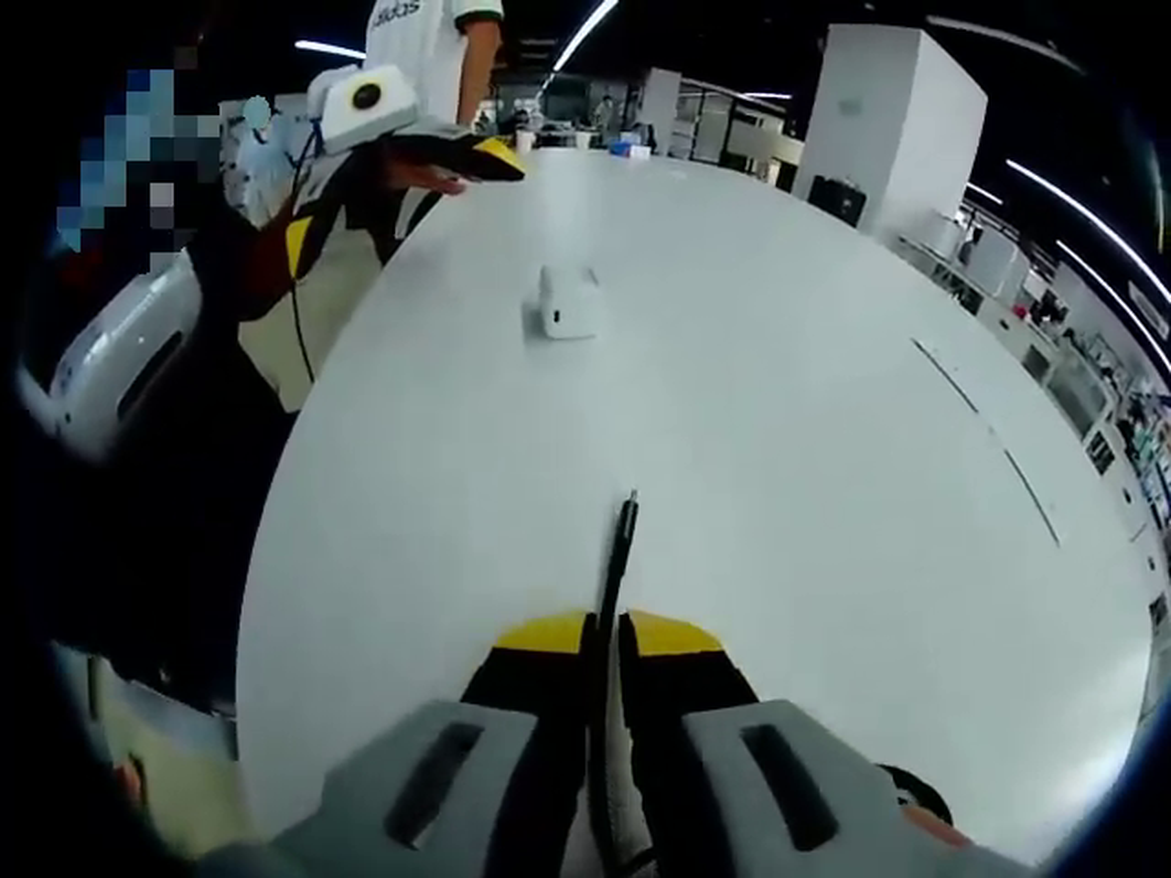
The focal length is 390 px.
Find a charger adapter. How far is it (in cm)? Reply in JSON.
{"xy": [568, 302], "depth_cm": 21.8}
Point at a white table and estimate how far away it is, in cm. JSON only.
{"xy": [769, 366], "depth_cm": 24.5}
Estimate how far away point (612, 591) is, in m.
0.127
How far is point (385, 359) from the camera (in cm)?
20.8
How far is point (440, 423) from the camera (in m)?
0.178
